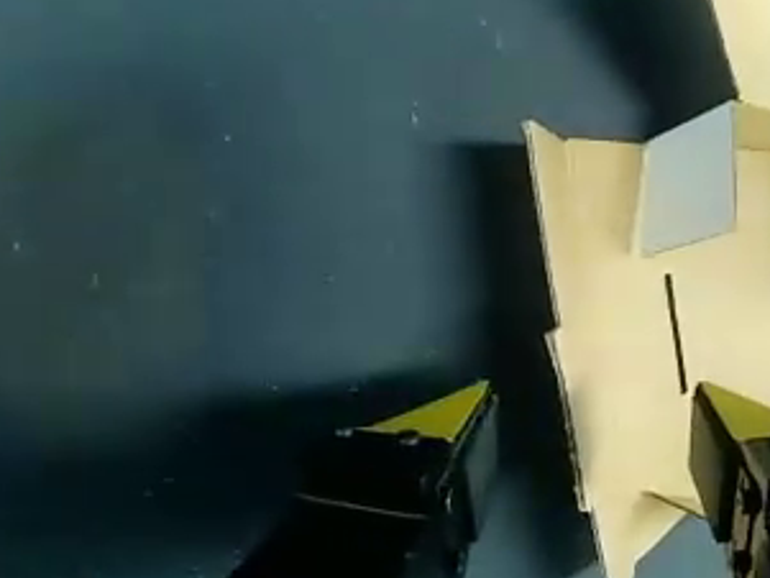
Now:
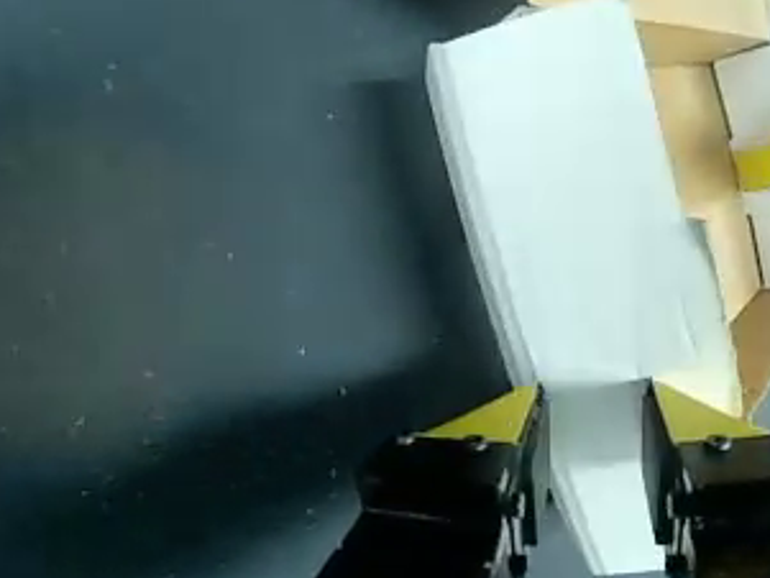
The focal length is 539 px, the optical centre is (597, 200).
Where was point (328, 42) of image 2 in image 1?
[581, 112]
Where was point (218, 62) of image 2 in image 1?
[505, 116]
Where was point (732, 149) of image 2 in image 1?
out of view
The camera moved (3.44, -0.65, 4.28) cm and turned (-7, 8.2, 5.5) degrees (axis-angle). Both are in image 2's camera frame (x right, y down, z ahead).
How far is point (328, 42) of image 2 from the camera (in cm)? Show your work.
Match in image 1: (581, 112)
Lens distortion: too large to triangulate
Depth ≈ 11.7 cm
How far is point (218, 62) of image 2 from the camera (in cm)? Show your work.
Match in image 1: (505, 116)
Lens distortion: too large to triangulate
Depth ≈ 9.4 cm
